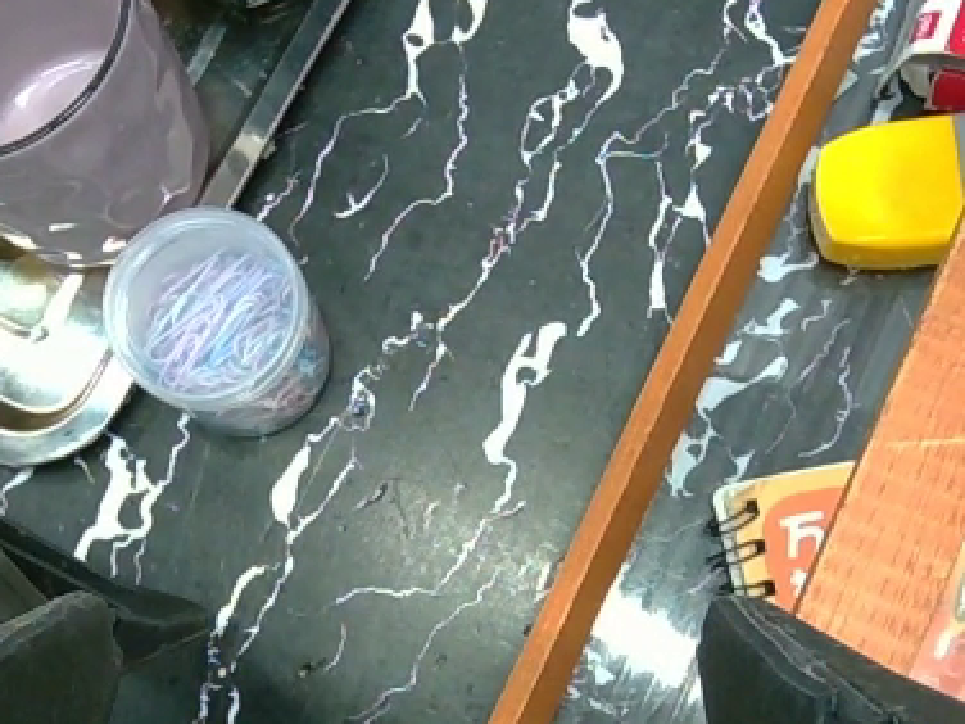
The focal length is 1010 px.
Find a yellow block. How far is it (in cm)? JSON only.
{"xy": [894, 183], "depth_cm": 31.2}
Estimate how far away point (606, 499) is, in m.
0.301
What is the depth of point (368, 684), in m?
0.326
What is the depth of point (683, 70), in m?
0.350
